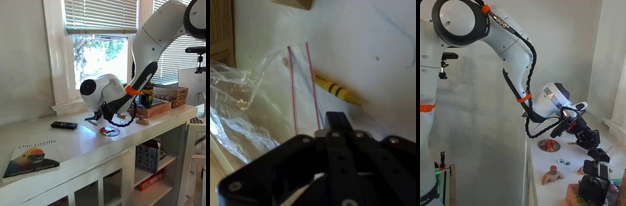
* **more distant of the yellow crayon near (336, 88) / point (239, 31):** point (239, 31)
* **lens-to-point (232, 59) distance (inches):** 11.0
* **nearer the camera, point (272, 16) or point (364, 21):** point (364, 21)
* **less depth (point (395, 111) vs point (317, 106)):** point (395, 111)
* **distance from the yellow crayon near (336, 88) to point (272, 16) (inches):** 3.5
